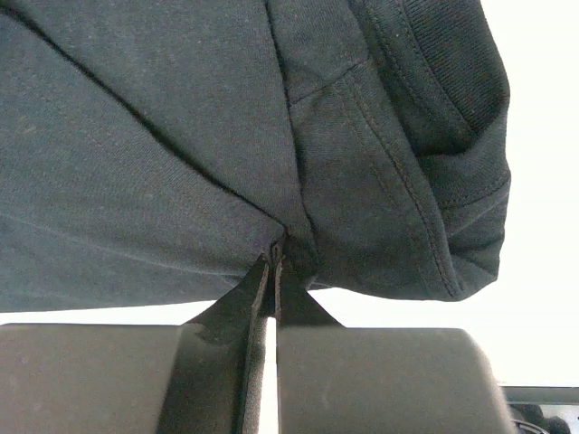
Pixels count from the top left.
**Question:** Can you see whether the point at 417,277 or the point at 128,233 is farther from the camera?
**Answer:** the point at 128,233

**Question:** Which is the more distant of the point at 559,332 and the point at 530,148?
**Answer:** the point at 559,332

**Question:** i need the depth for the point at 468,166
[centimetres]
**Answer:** ~11.1 centimetres

